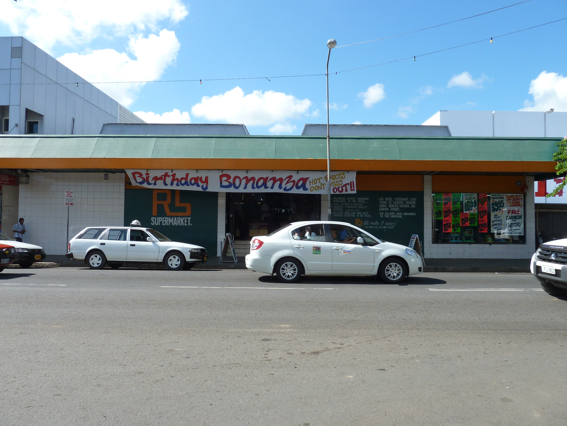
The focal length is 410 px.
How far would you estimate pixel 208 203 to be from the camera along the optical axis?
57.6ft

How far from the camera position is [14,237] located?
684 inches

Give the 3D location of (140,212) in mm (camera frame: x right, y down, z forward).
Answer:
(-6139, -15, 17594)

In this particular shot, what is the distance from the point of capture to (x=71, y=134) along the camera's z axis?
25.5m

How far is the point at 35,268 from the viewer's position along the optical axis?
46.0 ft

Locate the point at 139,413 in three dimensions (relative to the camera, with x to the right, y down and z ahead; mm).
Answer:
(-1183, 1641, 3359)

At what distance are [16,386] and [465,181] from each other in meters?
17.2

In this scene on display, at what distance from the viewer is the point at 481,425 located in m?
3.25

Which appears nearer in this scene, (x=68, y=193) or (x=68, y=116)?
(x=68, y=193)

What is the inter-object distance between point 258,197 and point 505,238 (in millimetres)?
10690

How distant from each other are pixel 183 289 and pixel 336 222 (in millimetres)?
4131

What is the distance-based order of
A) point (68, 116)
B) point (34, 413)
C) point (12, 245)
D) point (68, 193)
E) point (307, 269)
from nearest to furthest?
point (34, 413) → point (307, 269) → point (12, 245) → point (68, 193) → point (68, 116)

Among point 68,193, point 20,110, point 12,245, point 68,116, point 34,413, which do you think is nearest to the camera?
point 34,413

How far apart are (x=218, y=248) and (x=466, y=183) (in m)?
10.9

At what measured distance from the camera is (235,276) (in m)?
11.8

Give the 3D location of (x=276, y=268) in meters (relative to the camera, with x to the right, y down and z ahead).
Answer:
(-0.17, 1.40, 10.43)

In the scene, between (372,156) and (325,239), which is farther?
(372,156)

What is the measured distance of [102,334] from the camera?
5.55m

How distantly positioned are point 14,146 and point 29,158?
5.96 ft

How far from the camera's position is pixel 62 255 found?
17.5 meters

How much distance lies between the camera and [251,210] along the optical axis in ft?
59.8

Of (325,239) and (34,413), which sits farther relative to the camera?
(325,239)

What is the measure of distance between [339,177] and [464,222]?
5.74 m
